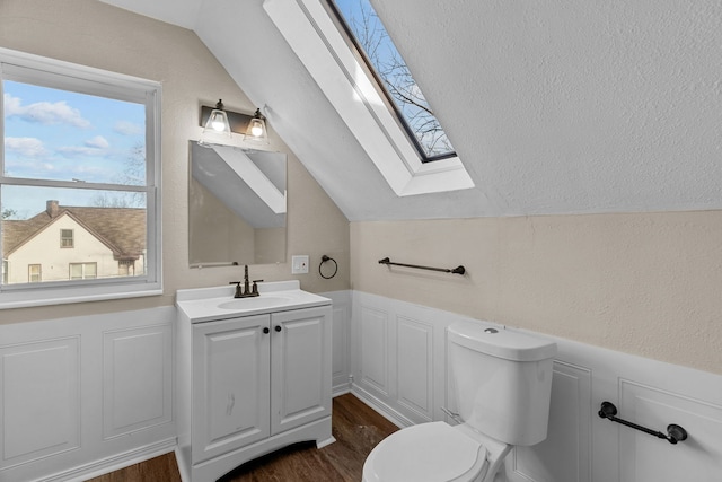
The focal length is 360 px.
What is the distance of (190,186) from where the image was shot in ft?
6.79

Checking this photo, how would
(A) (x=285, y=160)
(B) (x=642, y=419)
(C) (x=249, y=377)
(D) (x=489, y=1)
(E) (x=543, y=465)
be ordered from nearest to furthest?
(D) (x=489, y=1)
(B) (x=642, y=419)
(E) (x=543, y=465)
(C) (x=249, y=377)
(A) (x=285, y=160)

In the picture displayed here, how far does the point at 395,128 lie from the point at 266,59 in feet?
2.55

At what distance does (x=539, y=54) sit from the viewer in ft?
3.47

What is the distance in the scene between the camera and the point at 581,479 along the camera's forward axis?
55.0 inches

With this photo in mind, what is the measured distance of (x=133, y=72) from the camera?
1892 mm

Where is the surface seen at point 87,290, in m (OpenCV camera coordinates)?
(-1.40, 0.25, 1.83)

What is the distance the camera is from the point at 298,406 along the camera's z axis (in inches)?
77.4

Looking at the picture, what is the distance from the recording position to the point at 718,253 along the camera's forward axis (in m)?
1.09

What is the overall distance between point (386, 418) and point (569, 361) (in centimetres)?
128

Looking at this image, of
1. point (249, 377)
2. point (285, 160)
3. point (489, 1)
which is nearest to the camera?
point (489, 1)

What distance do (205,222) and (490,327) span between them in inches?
65.3

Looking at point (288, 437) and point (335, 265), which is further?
point (335, 265)

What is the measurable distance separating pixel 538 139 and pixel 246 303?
1697 millimetres

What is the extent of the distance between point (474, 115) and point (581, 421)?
1.26 m

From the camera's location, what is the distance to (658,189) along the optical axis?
116 centimetres

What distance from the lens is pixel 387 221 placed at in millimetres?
2334

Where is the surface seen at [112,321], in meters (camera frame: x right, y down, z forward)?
(-1.29, 0.42, 1.85)

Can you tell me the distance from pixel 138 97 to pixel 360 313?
6.25ft

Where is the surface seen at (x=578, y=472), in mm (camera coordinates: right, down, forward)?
(855, 911, 1408)

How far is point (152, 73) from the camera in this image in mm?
1944

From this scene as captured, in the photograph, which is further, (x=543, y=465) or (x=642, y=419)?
(x=543, y=465)

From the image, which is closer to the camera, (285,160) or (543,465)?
(543,465)
